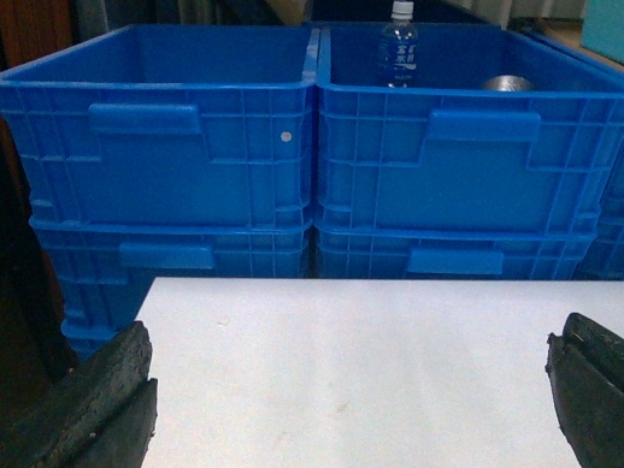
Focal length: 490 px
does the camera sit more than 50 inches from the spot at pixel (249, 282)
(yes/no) no
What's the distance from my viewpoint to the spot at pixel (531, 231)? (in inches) 21.0
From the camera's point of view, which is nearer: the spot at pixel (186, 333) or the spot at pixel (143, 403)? spot at pixel (143, 403)
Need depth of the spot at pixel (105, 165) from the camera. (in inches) 19.3
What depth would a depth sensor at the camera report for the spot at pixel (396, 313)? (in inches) 19.6
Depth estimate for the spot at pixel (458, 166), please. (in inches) 19.4
